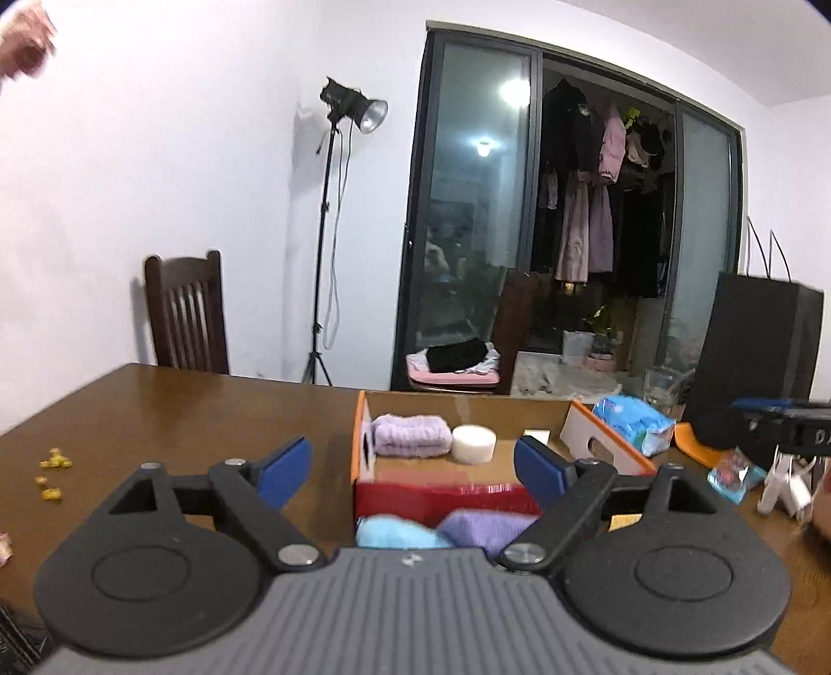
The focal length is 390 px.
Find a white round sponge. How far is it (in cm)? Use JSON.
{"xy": [473, 443], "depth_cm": 48.5}
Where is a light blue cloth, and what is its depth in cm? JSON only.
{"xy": [398, 532], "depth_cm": 26.6}
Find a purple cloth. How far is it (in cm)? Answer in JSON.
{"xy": [488, 527], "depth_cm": 27.9}
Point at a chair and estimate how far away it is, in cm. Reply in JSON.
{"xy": [187, 312], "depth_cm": 87.9}
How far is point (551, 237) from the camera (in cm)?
314.6
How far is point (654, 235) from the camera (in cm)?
294.2
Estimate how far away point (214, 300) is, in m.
1.04
